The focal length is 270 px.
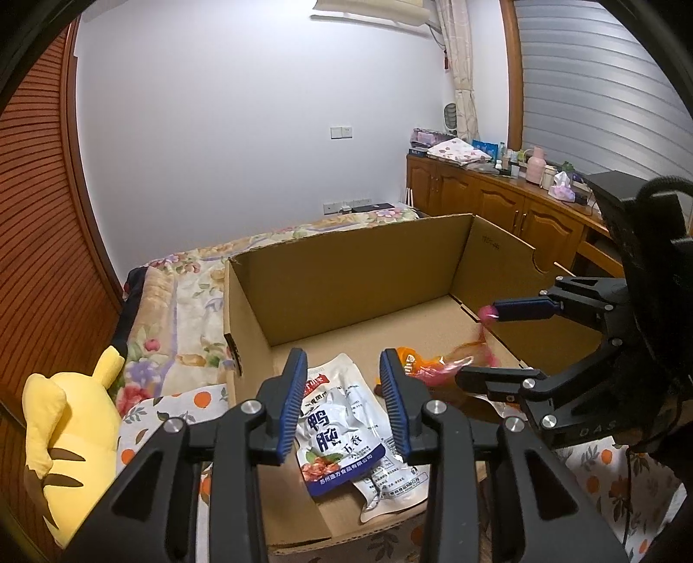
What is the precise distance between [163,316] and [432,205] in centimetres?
190.1

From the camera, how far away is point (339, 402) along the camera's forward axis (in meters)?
0.211

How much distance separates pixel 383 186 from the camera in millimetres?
2084

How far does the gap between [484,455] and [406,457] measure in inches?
0.97

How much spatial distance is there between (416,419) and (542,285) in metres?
0.249

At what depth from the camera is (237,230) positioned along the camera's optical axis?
1821 mm

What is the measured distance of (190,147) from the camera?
1365 millimetres

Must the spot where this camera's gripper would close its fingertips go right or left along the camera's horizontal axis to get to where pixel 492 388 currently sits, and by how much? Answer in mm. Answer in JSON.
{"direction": "right", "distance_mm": 79}

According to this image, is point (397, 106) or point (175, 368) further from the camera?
point (397, 106)

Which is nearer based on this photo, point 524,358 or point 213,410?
point 213,410

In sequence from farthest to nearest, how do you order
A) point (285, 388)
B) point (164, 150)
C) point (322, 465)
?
point (164, 150) > point (322, 465) > point (285, 388)

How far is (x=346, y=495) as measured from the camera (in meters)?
0.160

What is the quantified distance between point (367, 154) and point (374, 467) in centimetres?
208.4

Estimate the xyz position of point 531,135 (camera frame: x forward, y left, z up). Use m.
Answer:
(1.266, -1.279, 1.046)

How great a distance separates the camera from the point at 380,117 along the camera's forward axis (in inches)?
68.28

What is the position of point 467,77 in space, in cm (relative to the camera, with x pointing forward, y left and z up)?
(135.6, -91.2, 156.5)

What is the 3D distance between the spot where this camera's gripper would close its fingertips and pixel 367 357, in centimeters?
16.0

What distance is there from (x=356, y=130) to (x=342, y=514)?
2.088 meters

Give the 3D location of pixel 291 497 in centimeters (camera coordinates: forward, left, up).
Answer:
(11.6, 3.1, -12.1)

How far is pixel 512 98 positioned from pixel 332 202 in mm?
1613

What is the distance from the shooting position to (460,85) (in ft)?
4.650

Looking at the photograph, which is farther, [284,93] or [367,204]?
[367,204]

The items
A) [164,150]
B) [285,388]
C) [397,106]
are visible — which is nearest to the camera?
[285,388]

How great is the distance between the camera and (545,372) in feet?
0.735

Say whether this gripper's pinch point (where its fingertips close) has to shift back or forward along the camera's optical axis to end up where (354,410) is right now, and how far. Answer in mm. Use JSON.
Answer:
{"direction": "forward", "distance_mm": 76}

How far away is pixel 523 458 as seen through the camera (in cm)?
4.8

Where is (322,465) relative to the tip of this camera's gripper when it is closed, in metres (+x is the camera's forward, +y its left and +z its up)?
(0.039, 0.017, -0.101)
